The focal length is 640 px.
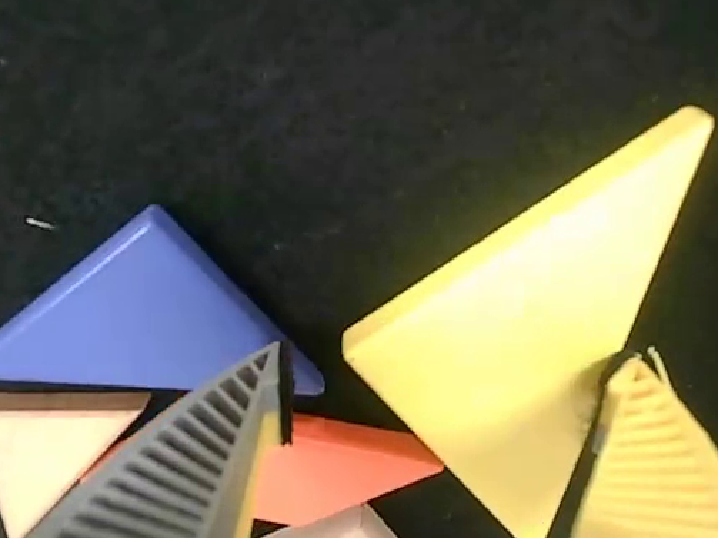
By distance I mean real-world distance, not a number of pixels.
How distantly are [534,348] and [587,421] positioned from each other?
0.022 metres

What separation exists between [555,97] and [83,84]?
78 mm

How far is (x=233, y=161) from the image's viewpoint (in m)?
0.112

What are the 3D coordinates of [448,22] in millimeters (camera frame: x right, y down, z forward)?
(14, -38, 102)

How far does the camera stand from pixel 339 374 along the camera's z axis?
0.132 metres

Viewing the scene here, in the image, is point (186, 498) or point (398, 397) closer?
point (186, 498)

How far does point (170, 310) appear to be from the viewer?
0.395 feet

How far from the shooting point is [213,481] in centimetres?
9.1

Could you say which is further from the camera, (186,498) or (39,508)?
(39,508)

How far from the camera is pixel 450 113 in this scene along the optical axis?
0.108 metres

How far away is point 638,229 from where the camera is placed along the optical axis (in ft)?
0.372

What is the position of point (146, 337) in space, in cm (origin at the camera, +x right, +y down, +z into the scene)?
(-4.1, 1.3, 12.3)

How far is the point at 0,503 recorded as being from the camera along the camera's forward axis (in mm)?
142

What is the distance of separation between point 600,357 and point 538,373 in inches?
0.46

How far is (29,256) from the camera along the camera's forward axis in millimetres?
121

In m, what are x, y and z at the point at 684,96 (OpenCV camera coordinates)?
(0.052, -0.028, 0.106)

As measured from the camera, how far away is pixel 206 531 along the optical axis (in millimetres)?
83

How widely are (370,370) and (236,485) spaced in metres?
0.038

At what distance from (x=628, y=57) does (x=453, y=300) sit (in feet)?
0.160
